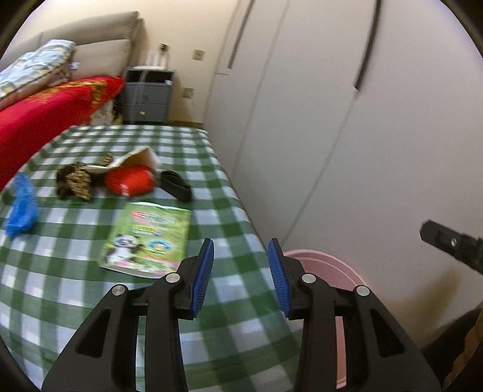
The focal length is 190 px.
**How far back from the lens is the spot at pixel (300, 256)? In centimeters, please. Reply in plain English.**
Somewhere near 30.9 cm.

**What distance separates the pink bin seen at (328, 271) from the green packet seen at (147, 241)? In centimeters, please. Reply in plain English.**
Close to 32.0 cm.

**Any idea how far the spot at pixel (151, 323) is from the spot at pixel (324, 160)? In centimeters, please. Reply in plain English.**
Approximately 42.2 cm.

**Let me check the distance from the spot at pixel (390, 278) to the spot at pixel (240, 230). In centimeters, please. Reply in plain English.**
approx 28.3 cm

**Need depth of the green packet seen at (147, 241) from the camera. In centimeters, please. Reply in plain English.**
The green packet seen at (147, 241) sits about 19.5 cm away.

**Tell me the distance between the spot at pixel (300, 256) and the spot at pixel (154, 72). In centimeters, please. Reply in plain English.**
It's about 131.4 cm.

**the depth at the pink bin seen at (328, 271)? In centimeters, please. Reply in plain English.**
Approximately 31.5 cm.

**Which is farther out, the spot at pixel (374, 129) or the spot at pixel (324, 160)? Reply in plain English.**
It would be the spot at pixel (324, 160).

